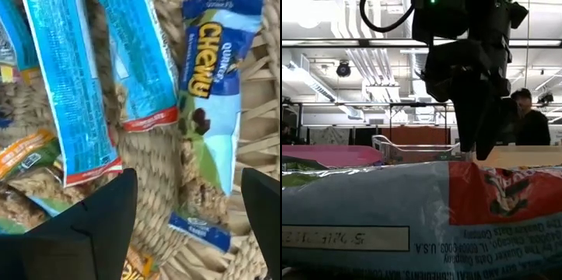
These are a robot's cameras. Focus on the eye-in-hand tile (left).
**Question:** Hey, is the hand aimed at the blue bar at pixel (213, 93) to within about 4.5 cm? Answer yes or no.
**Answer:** yes

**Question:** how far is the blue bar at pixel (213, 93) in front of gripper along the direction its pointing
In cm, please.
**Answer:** 2.4 cm

